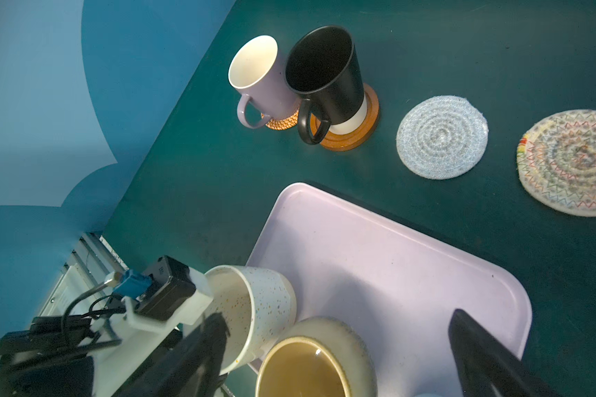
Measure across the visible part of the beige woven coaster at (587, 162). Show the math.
True size ≈ 10.8 cm
Edge pixels: (588, 109), (588, 216)
Size in the image = 216 - 109 = 107 px
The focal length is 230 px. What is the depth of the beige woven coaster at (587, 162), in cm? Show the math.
Depth = focal length × true size / size in the image = 230 × 10.8 / 107 = 23.2 cm
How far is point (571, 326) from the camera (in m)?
0.204
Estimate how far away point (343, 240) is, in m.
0.302
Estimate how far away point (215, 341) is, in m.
0.088
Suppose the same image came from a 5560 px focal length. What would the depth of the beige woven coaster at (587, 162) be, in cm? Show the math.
Depth = focal length × true size / size in the image = 5560 × 10.8 / 107 = 561.2 cm
